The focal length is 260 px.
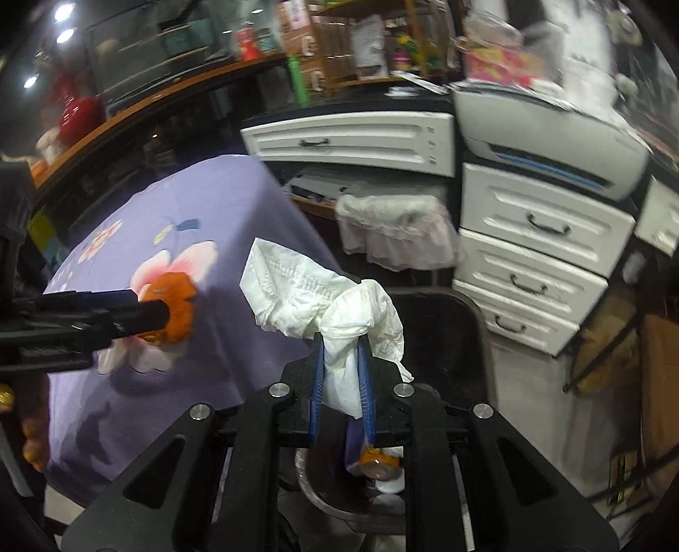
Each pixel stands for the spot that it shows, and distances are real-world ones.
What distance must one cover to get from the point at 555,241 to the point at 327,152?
0.640 m

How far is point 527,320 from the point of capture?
23.97 inches

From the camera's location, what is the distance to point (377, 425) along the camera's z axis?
2.53 inches

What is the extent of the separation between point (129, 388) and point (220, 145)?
1.697 meters

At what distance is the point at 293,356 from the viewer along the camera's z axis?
0.922 feet

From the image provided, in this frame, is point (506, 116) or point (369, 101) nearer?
point (506, 116)

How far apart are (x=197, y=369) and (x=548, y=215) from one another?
0.638 m

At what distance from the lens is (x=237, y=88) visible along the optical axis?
1.129 metres

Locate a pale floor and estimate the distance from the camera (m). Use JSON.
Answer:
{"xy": [522, 382], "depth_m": 0.642}

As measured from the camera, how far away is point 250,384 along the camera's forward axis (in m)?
0.231

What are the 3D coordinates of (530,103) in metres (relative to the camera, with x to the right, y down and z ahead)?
(0.313, -0.281, 0.272)

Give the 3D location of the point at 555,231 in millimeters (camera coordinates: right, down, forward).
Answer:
(463, -93, 414)

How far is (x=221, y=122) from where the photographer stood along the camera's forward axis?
4.414ft

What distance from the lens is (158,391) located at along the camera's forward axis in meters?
0.145

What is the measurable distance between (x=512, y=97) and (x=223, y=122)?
5.350 ft

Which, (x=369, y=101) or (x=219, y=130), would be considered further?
(x=219, y=130)

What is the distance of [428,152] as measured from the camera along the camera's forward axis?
51.1 cm

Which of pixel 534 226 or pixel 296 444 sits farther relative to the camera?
pixel 534 226
